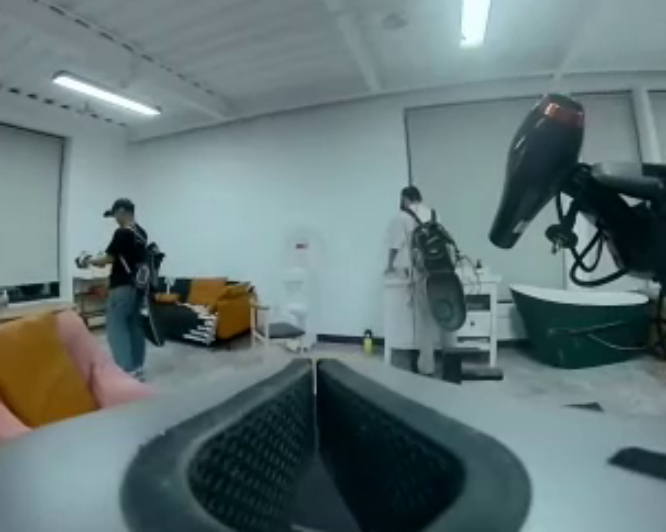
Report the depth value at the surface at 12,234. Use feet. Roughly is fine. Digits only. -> 10
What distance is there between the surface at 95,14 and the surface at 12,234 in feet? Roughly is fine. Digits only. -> 10
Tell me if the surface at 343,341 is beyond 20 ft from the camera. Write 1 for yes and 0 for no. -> 0
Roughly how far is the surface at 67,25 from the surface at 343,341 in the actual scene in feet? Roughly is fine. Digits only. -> 13
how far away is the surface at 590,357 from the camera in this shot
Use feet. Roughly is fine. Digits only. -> 8
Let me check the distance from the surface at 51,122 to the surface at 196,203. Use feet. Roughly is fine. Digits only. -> 7
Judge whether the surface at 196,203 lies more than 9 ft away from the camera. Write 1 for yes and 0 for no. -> 1
